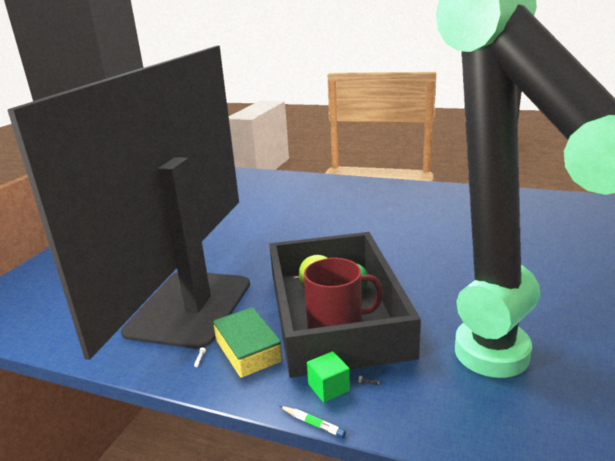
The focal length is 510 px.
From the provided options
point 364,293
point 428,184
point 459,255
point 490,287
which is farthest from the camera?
point 428,184

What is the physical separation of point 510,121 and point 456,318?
14.70 inches

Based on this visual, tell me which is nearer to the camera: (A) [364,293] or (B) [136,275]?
(B) [136,275]

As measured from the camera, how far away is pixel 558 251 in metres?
1.057

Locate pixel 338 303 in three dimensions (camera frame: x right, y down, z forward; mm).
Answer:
(48, 111, 787)

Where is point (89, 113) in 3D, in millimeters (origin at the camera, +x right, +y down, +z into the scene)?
(-273, -147, 642)

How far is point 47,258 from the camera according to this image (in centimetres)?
115.7

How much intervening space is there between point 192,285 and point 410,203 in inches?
25.73

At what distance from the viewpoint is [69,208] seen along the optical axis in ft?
2.029

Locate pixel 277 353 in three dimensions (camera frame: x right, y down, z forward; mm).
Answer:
(-45, 188, 785)

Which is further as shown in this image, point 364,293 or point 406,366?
point 364,293

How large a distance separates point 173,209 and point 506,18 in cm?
54.6

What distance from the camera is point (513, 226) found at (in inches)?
26.52

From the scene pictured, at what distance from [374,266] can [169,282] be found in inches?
15.89

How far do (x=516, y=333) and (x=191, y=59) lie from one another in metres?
0.686

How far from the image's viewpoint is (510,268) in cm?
69.1

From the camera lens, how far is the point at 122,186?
71.8cm

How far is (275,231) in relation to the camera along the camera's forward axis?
3.989 ft

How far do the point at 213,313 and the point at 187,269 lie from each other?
96 mm

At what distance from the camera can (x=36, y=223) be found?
116.7 cm

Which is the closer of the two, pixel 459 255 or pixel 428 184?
pixel 459 255

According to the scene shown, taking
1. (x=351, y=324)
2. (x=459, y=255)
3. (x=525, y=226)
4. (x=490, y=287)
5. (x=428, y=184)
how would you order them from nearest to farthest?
(x=490, y=287) < (x=351, y=324) < (x=459, y=255) < (x=525, y=226) < (x=428, y=184)

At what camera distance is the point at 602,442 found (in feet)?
2.067
